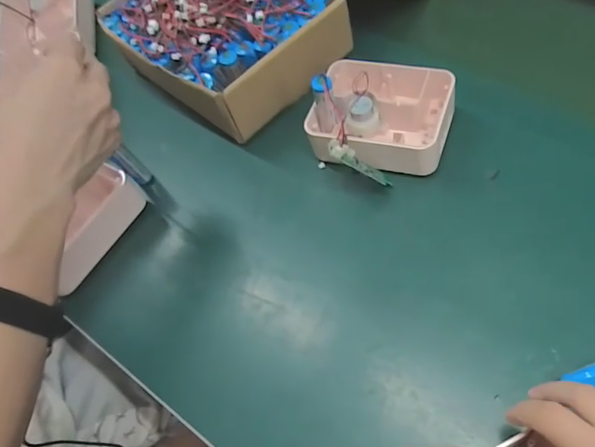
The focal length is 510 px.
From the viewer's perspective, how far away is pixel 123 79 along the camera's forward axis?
0.679 m

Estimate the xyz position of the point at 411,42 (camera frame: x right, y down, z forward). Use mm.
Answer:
(131, -198, 581)

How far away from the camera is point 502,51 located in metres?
0.534

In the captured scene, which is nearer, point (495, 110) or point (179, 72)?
point (495, 110)

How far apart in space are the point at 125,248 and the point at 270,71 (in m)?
0.225

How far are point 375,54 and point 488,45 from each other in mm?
122

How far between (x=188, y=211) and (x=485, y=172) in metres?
0.302

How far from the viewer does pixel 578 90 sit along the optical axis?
49.3cm

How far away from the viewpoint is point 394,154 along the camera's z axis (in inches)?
18.55

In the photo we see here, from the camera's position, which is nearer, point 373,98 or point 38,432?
point 373,98

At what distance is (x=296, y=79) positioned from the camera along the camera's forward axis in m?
0.559

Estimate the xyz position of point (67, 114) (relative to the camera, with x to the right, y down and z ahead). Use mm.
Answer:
(-159, -74, 413)

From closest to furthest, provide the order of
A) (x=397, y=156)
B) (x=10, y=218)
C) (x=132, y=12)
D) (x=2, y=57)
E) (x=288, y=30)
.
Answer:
(x=10, y=218) → (x=397, y=156) → (x=288, y=30) → (x=132, y=12) → (x=2, y=57)

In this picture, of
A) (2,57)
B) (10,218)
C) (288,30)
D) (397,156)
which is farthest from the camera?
(2,57)

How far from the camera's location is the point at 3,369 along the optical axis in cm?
36.6

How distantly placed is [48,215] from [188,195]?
0.598 feet

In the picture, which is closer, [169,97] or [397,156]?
[397,156]

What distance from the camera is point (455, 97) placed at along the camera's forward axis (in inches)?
19.91

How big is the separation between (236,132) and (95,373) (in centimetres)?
33.8

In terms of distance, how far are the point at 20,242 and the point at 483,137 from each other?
1.281 ft

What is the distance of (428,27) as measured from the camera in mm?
598

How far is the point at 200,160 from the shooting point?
1.889 ft

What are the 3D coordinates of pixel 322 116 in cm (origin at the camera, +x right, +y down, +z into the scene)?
(2.8, -10.0, 50.6)
